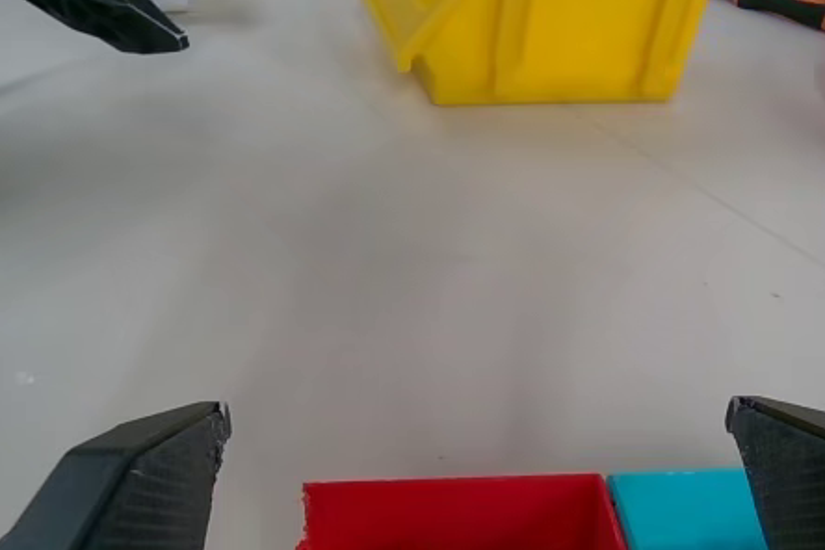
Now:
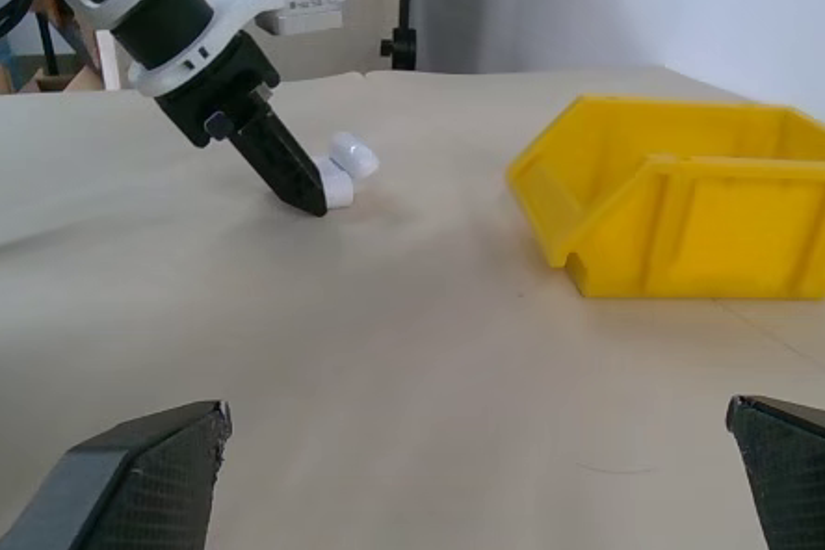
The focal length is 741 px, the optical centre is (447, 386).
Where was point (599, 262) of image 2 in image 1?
[446, 67]
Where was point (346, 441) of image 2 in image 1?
[193, 244]
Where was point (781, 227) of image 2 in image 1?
[621, 25]
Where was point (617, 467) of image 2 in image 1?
[456, 254]
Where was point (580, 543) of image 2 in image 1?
[417, 319]
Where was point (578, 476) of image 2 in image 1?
[418, 263]
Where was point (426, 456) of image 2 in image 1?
[273, 253]
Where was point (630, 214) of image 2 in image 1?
[473, 13]
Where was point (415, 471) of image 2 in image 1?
[262, 267]
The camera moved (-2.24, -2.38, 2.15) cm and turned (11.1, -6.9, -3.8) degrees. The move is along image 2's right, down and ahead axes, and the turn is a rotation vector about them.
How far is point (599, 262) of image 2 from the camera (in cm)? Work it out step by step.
Same point in image 1: (446, 67)
Lens distortion: small
Without the rotation = (446, 67) rotated by (-11.1, 6.9, 3.8) degrees = (549, 228)
Disparity in x = 549 - 599 = -50 px
Pixels from centre = 549 - 447 = 102 px
Depth = (focal length × move right - pixels from centre × move ahead) / disparity = (741 × (-2.24) - 102 × 2.15) / (-50) = (-1659.84 - 219.3) / (-50) = -1879.14 / (-50) = 37.6 cm
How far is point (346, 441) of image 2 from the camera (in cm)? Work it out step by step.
Same point in image 1: (193, 244)
Lens distortion: small
Without the rotation = (193, 244) rotated by (-11.1, 6.9, 3.8) degrees = (298, 379)
Disparity in y = 379 - 441 = -62 px
Pixels from centre = 379 - 386 = -7 px
Depth = (focal length × move down - pixels from centre × move ahead) / disparity = (741 × (-2.38) - (-7) × 2.15) / (-62) = (-1763.58 - (-15.05)) / (-62) = -1748.53 / (-62) = 28.2 cm
